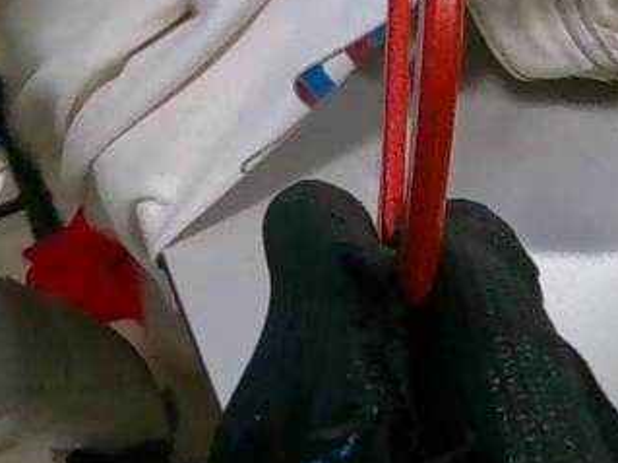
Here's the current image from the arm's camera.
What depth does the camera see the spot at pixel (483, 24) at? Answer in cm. The depth is 25.8 cm.
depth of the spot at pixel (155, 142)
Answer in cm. Around 28.7 cm.
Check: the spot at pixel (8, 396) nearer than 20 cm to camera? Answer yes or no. No.
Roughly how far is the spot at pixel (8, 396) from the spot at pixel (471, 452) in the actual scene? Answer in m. That's roughly 0.461 m.
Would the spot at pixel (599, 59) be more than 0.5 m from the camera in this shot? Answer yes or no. No.
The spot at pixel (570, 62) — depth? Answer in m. Estimated at 0.250 m.
